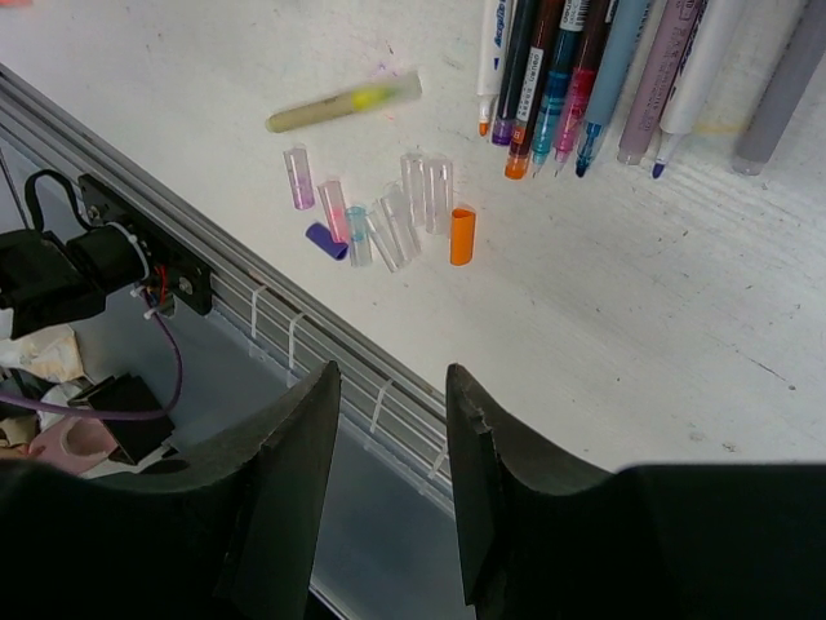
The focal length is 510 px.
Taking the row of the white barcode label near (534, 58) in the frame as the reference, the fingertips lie below it.
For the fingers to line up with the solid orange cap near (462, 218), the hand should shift 3 centimetres to the right.
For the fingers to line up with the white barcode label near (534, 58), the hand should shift 6 centimetres to the right.
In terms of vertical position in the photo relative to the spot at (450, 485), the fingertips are further up.
